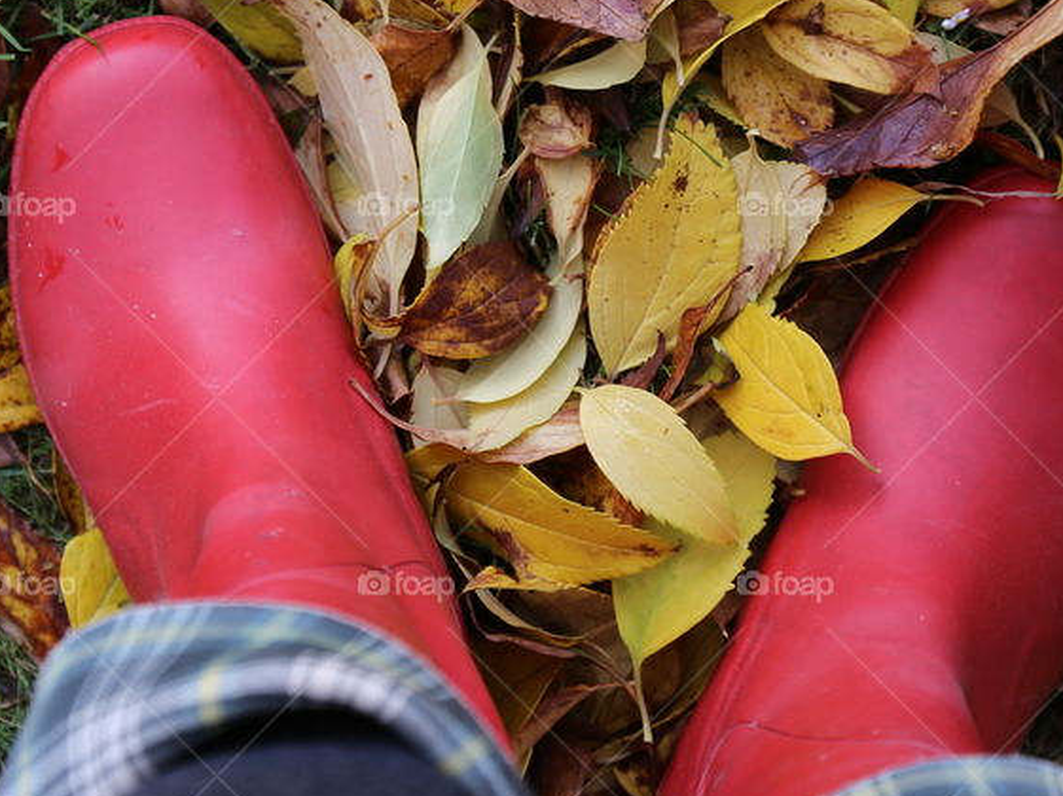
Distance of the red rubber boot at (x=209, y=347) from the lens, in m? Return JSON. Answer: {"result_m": 0.586}
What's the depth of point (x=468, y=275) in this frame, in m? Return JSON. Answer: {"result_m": 0.581}
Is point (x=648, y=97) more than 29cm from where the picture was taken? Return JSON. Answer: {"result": true}
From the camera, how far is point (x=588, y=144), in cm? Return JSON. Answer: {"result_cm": 58.7}
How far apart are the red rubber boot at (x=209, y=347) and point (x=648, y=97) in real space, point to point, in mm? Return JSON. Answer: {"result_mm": 159}
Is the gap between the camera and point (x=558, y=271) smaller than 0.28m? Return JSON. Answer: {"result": false}
